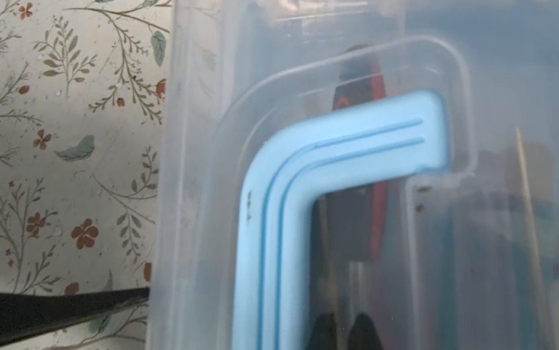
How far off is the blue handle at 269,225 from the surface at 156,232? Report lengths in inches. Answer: 6.4
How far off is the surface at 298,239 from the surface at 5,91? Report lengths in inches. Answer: 11.0
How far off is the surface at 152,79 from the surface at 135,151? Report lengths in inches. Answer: 1.7
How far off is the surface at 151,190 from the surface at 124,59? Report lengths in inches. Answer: 3.3
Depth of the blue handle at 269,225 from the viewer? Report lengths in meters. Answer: 0.106
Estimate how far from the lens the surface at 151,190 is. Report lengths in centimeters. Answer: 25.8
